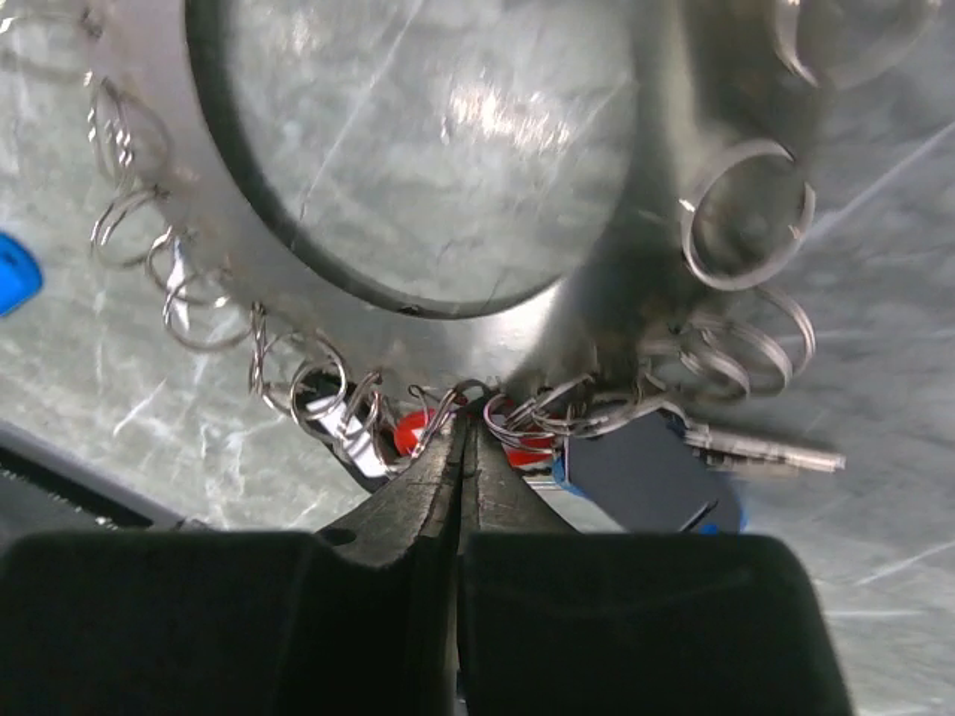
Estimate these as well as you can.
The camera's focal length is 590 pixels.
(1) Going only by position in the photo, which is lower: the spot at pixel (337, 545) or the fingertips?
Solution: the spot at pixel (337, 545)
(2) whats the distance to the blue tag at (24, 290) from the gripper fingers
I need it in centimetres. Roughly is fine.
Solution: 15 centimetres
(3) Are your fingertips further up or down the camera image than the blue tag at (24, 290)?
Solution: down
